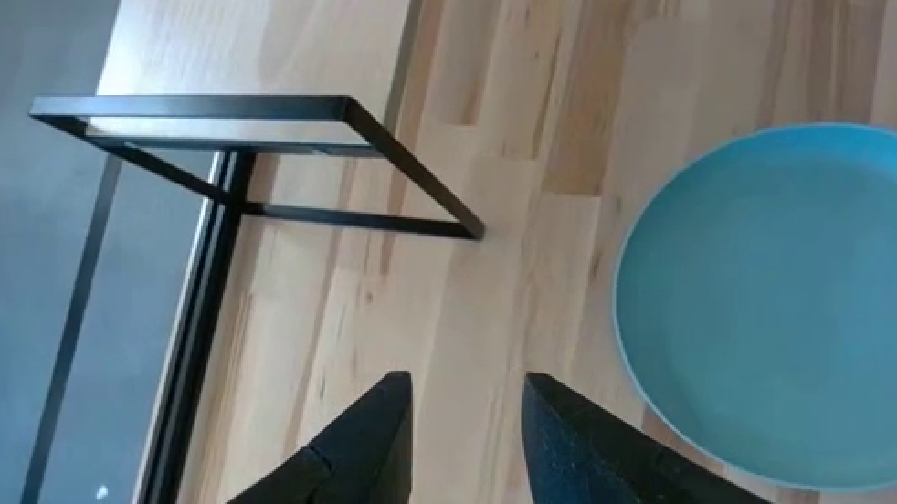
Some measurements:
Estimate the distance between the fingertips and the pale blue-green plate at <821, 311>. Roughly is fine. Answer: 28 centimeters
